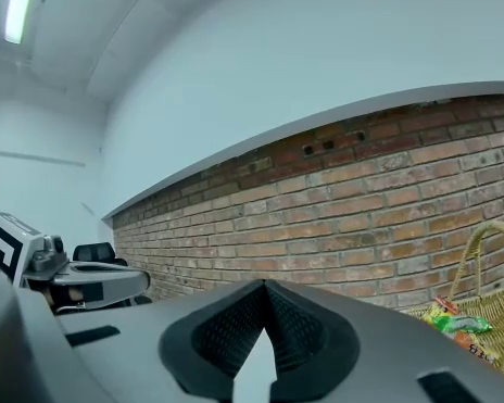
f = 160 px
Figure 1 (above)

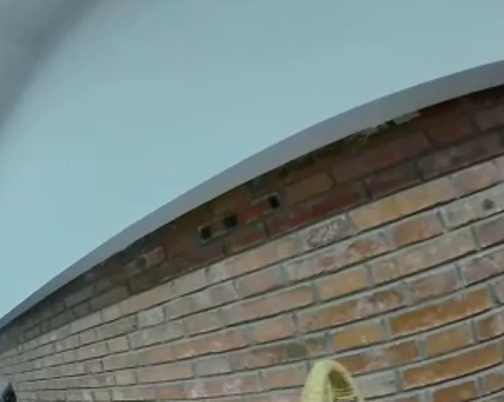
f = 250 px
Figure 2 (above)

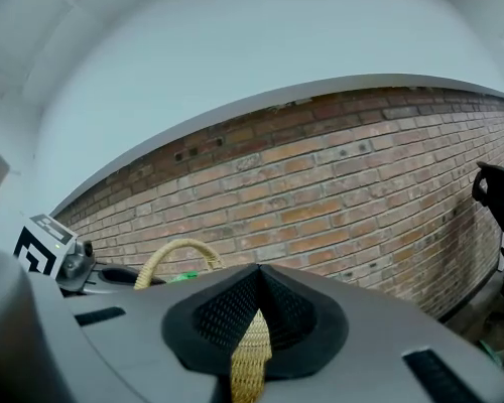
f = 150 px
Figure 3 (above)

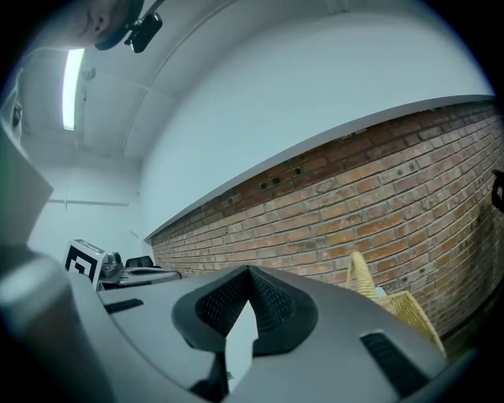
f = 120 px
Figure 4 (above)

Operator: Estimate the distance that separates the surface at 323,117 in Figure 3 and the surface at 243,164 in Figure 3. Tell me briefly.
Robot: roughly 36.1 centimeters
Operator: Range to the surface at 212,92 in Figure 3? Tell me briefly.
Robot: 42.9 centimeters, roughly.
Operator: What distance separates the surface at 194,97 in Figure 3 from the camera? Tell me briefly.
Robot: Depth: 44.1 centimeters.
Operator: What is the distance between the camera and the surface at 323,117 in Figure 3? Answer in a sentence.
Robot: It's about 49.9 centimeters away.
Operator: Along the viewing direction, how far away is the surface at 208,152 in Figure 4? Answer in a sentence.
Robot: It's about 68.8 centimeters away.
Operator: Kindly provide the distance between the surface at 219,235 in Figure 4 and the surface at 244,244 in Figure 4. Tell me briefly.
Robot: Just about 20.5 centimeters.
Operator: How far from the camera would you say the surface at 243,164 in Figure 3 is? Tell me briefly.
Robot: 56.4 centimeters from the camera.
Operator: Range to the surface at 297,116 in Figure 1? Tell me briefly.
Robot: 45.6 centimeters or so.
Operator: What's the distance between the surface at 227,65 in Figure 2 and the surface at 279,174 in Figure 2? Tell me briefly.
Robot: Somewhere around 28.7 centimeters.
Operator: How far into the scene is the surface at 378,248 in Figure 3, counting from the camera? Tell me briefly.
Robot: About 48.0 centimeters.
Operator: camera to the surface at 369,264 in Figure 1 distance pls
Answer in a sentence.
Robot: I'd estimate 44.9 centimeters.
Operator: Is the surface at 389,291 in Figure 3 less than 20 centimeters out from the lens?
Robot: no
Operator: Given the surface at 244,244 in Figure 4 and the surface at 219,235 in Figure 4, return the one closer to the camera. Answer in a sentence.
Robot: The surface at 244,244 in Figure 4 is the nearer one.
